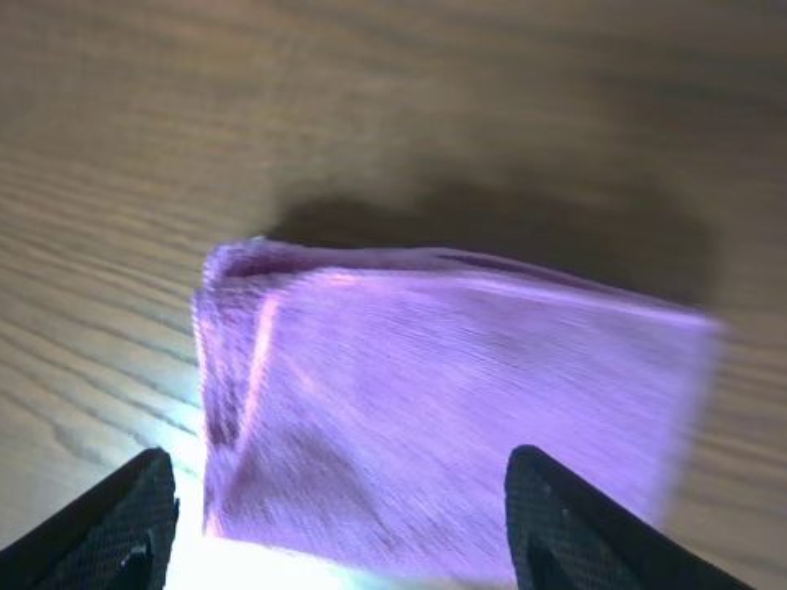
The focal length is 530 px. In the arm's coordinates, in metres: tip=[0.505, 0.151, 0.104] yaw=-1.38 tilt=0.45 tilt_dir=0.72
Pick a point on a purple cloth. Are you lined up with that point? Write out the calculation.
Purple cloth: at (397, 361)
Where the gripper would land: (388, 397)
Error right in the picture ≈ 0.003 m
Error up in the picture ≈ 0.012 m
Picture right, in the arm's axes = (cos(yaw), sin(yaw)) = (cos(-1.38), sin(-1.38)) = (0.190, -0.982)
Picture up, in the arm's axes = (-sin(yaw), cos(yaw)) = (0.982, 0.190)
Move = error right × picture right + error up × picture up = 0.003 × (0.190, -0.982) + 0.012 × (0.982, 0.190) = (0.012, -0.001) m
Goal = tip + move = (0.505, 0.151) + (0.012, -0.001) = (0.517, 0.150) m
Distance to move = √(0.012² + (-0.001)²) = 0.012 m
Lined up (within 0.02 m)? 0.012 < 0.02, so yes
